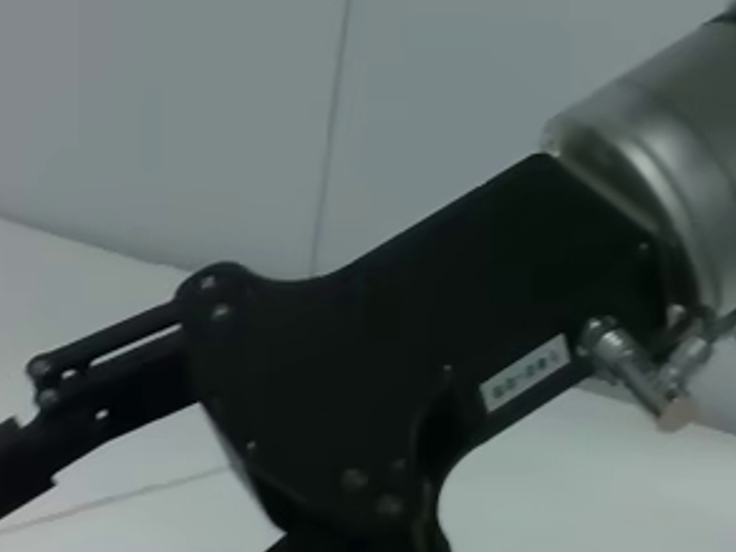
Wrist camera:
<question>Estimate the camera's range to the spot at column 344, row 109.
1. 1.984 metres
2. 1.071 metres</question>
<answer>2</answer>
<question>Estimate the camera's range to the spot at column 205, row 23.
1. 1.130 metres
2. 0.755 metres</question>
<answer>1</answer>
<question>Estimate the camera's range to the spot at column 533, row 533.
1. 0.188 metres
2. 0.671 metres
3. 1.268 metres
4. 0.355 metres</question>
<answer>2</answer>
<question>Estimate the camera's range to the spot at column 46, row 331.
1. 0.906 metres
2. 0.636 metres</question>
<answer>1</answer>
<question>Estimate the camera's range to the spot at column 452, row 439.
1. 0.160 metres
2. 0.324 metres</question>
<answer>2</answer>
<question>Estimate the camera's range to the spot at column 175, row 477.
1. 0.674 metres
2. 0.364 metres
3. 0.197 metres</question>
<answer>1</answer>
